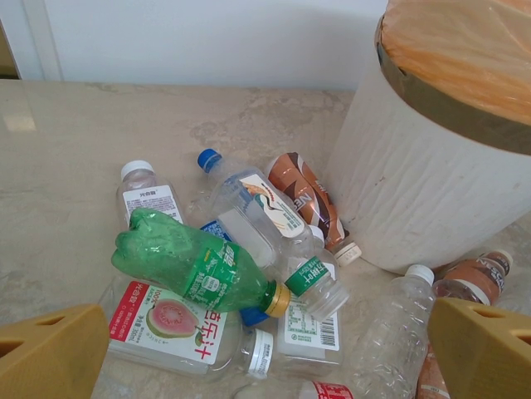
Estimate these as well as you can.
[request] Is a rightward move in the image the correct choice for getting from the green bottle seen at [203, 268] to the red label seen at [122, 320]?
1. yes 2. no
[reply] 2.
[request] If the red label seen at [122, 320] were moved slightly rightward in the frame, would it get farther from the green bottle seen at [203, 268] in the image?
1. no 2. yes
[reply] 1.
